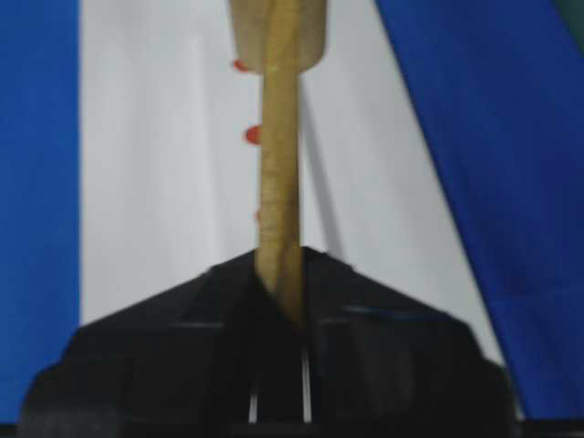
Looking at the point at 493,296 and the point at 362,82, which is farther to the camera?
the point at 362,82

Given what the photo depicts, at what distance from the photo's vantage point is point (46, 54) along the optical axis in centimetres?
42.7

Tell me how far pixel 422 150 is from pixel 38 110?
0.849 feet

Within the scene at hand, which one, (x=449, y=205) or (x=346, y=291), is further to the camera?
(x=449, y=205)

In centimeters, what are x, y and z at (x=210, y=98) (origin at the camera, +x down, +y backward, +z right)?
(-8.7, -40.0, -5.3)

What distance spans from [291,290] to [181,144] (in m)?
0.283

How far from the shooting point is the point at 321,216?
36.5 centimetres

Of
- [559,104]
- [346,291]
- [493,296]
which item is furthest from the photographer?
[559,104]

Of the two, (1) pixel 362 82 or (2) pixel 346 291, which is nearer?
(2) pixel 346 291

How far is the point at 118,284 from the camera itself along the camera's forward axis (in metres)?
0.337

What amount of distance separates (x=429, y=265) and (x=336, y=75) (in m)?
0.161

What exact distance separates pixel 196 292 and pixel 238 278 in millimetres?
12

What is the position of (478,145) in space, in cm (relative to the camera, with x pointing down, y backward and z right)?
(-5.5, -39.9, 12.8)

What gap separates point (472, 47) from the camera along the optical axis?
1.469 feet

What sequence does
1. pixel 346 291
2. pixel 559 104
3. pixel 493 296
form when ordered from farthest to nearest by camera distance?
pixel 559 104 → pixel 493 296 → pixel 346 291

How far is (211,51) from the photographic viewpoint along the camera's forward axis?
0.425 meters

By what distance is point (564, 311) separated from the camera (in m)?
0.338

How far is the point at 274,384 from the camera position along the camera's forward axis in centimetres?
11.7

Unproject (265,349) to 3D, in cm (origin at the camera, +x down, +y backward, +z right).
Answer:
(2.5, -12.0, -0.5)

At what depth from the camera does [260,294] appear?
0.403 feet

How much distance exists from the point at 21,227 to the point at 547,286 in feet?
1.024

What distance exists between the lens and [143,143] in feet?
1.273

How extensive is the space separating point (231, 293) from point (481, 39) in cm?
41.8
